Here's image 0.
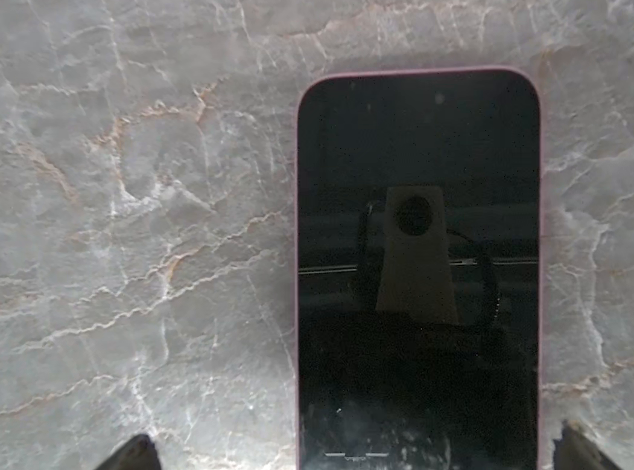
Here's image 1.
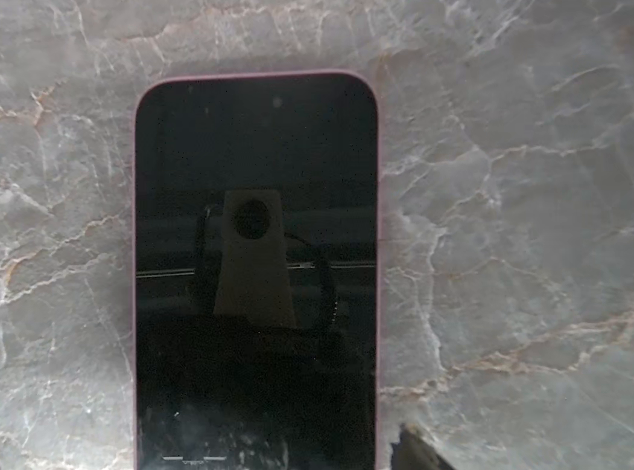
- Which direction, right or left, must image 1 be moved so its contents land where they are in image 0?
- right
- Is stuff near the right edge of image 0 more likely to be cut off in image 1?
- no
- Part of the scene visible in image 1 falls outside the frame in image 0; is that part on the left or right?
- right
